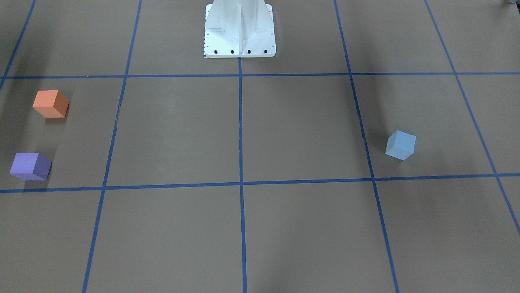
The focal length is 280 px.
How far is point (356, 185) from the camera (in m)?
0.85
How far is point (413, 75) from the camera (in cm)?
103.0
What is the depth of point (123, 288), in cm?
70.6
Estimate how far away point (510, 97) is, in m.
1.01
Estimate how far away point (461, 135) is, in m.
0.93
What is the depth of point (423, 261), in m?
0.76
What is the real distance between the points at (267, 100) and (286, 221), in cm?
41.1
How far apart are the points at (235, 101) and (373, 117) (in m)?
0.47
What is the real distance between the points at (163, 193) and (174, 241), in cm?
14.0
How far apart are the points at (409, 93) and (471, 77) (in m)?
0.26
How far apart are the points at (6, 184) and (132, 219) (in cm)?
37.9
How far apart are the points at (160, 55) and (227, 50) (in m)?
0.24
